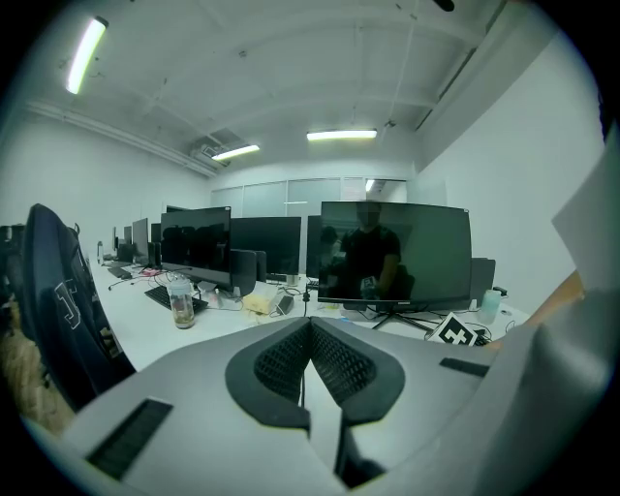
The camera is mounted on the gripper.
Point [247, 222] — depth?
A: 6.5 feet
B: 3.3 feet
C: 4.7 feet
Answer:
B: 3.3 feet
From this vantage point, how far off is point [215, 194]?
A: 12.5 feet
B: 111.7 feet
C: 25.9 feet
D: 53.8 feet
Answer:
A: 12.5 feet
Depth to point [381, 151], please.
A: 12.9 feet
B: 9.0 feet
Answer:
B: 9.0 feet
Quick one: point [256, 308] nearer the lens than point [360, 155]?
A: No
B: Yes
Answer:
B: Yes
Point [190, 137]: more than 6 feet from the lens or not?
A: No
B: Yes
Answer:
B: Yes
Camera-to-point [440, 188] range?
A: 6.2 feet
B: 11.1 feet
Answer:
A: 6.2 feet
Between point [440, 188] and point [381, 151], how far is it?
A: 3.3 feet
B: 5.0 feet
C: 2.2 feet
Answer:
B: 5.0 feet
